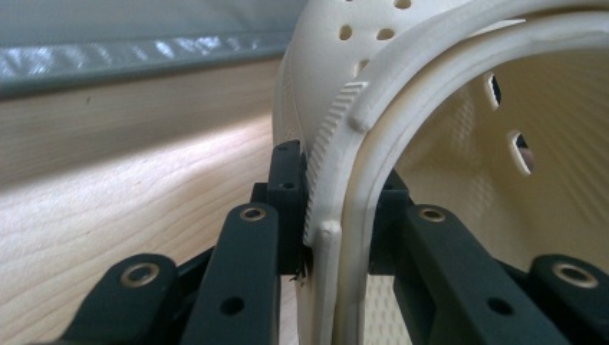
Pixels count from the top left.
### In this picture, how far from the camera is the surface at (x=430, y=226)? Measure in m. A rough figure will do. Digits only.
0.07

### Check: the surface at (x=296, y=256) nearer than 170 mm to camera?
Yes

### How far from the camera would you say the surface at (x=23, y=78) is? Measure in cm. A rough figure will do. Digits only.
18

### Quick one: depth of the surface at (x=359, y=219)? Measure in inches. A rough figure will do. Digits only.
3

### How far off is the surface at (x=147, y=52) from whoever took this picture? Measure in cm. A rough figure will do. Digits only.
23

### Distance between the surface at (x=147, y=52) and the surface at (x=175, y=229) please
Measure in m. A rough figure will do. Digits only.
0.13

